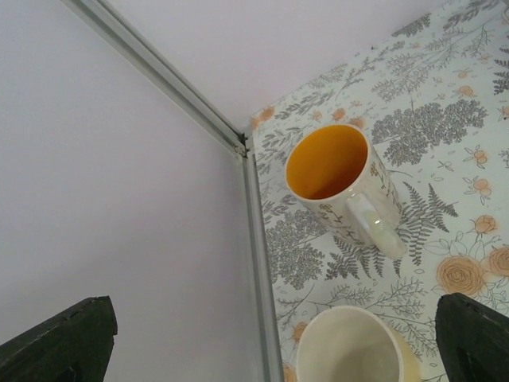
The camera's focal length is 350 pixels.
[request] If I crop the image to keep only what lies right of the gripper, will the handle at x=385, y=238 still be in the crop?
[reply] yes
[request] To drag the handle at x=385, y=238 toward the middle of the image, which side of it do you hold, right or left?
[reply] left
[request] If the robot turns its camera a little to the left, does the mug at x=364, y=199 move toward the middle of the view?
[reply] no
